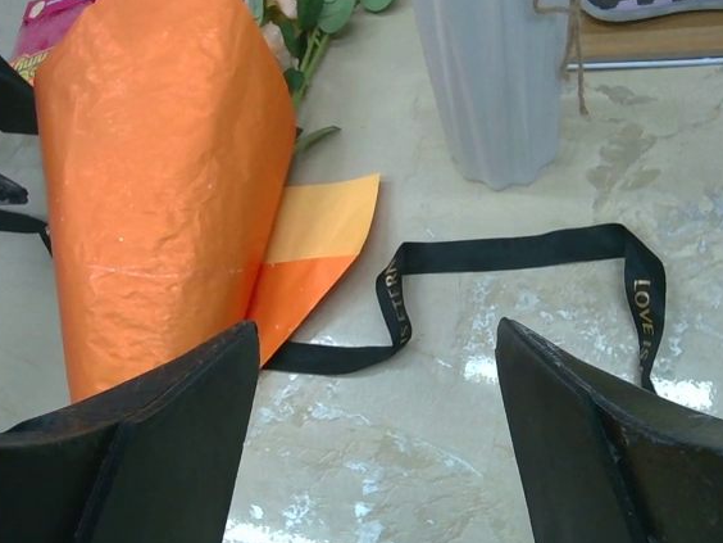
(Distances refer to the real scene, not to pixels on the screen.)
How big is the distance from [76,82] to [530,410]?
36.7cm

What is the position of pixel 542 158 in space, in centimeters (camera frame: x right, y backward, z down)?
(12.9, -35.2, -8.0)

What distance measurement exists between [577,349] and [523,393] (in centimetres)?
23.0

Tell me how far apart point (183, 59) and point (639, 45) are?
33.1 cm

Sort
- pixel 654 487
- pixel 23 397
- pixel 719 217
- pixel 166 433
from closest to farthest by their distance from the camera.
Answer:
pixel 654 487 → pixel 166 433 → pixel 719 217 → pixel 23 397

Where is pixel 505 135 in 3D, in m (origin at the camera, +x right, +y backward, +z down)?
(0.090, -0.309, -0.084)

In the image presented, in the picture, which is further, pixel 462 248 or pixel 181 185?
pixel 462 248

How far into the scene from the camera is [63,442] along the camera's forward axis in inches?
2.39

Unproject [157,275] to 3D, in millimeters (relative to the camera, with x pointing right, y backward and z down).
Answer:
(-139, -347, 3)

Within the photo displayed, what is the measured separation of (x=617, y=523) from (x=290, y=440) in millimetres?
317

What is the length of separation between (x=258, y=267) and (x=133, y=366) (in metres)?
0.111

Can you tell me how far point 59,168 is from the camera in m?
0.352

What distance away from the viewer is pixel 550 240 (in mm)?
353

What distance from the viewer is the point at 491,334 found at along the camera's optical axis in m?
0.345

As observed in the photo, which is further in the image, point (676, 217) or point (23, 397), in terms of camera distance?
point (23, 397)

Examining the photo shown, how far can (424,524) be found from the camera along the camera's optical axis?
320 millimetres

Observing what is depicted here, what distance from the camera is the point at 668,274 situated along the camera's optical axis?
322 millimetres

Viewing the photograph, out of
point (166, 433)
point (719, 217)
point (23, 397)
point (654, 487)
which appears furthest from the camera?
point (23, 397)

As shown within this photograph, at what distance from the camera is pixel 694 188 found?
334 millimetres

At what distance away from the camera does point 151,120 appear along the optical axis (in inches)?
13.48

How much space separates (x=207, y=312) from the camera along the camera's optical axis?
36.1 cm

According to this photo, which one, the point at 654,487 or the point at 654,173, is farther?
the point at 654,173

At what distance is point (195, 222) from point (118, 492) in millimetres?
300
